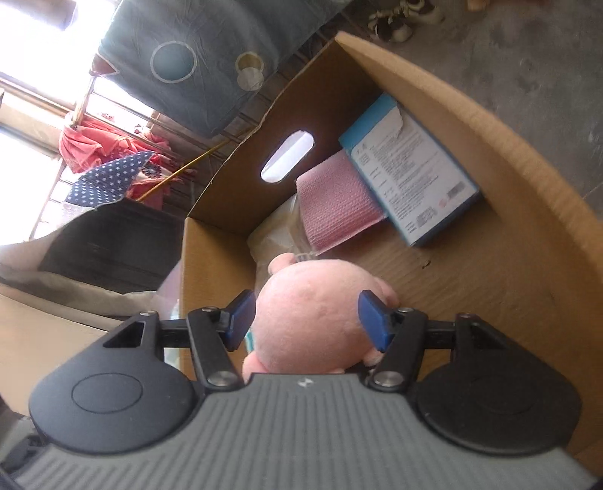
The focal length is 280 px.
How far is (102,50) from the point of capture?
0.81 metres

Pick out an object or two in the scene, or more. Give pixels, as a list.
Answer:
- toy (313,317)

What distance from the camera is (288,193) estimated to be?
0.34 m

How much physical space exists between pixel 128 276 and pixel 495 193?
93.4 centimetres

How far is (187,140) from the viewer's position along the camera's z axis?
1.42 metres

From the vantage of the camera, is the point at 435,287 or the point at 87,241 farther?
the point at 87,241

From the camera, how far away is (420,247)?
20.7 cm

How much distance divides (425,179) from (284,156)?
0.16m

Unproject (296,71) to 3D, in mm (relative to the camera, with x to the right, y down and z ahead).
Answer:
(-57, -781, 1218)

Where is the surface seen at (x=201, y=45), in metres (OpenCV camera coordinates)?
(-0.455, -0.796, 0.948)

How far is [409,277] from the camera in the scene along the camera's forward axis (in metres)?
0.20

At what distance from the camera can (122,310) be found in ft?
2.11

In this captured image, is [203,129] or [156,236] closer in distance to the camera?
[156,236]

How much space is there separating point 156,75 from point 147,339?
4.439 ft

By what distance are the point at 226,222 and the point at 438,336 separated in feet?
1.03

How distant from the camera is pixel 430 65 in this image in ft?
2.60

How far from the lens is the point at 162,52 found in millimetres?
924

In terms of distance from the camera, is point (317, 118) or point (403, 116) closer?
point (403, 116)
